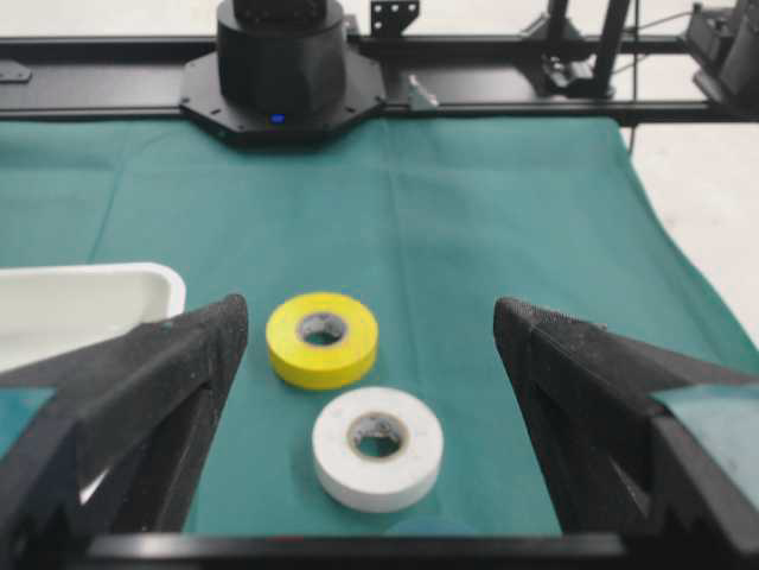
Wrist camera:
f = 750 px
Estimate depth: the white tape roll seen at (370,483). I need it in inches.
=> 16.4 inches
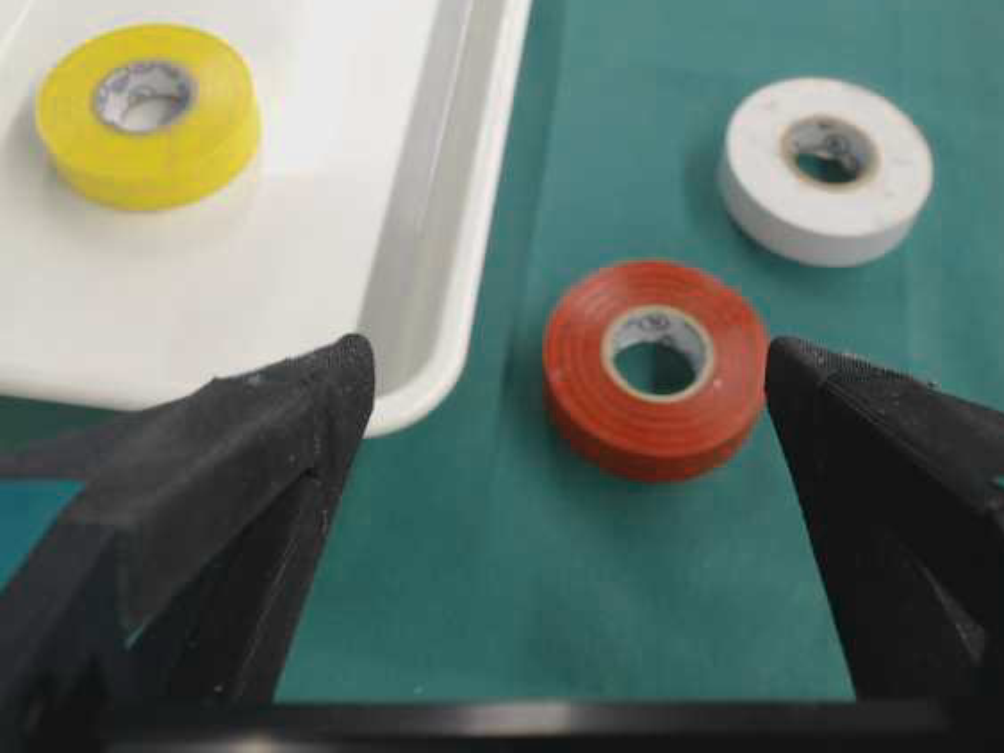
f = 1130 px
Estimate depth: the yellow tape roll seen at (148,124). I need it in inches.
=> 16.3 inches
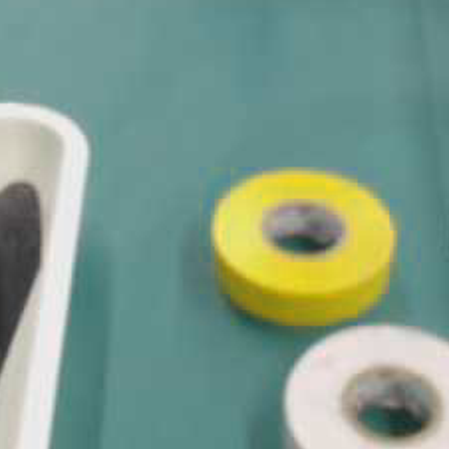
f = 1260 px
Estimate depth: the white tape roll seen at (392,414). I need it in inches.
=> 18.4 inches
